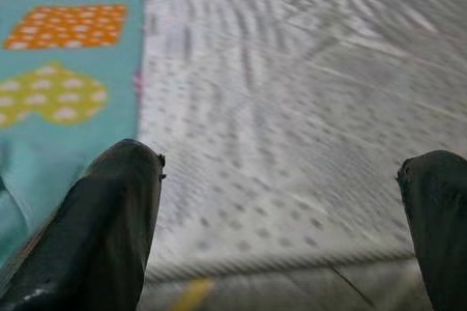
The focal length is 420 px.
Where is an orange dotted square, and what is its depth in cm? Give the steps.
Pixel: (52, 27)
Edges: (13, 28), (122, 26)
Size in pixels = sqrt((122 - 13)^2 + (28 - 26)^2) = 109 px
True size: about 14.1 cm
Depth = focal length * true size / size in pixels = 420 * 14.1 / 109 = 54.3 cm
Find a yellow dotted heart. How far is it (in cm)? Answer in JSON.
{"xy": [65, 96], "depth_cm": 42.8}
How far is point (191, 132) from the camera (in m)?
0.40
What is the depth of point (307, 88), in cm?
47.1
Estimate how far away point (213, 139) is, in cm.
39.2
